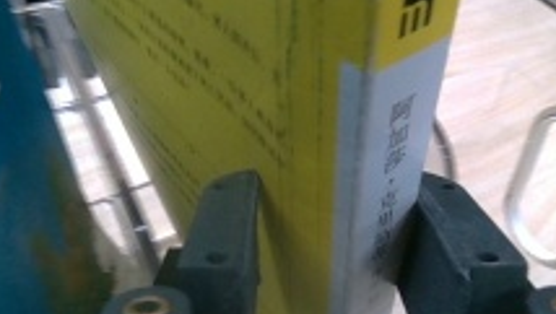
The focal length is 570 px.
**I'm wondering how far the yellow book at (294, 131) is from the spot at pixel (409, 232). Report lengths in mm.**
26

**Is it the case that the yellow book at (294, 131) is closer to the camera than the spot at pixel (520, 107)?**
Yes

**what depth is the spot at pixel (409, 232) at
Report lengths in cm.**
9

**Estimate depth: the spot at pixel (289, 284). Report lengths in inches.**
5

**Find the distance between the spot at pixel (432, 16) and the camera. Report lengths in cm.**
7

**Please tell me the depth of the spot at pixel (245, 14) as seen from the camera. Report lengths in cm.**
9

